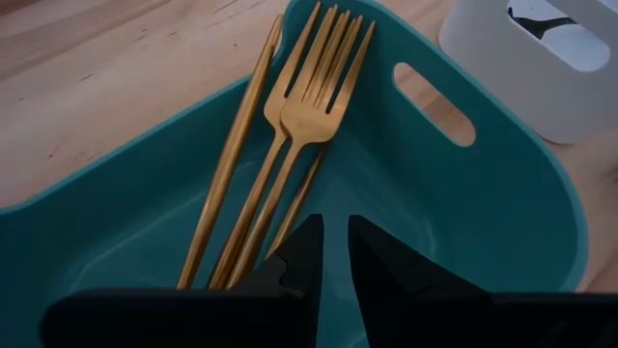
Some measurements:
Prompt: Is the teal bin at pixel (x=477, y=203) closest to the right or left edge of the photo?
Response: right

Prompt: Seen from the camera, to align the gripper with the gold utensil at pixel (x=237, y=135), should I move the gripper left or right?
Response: left

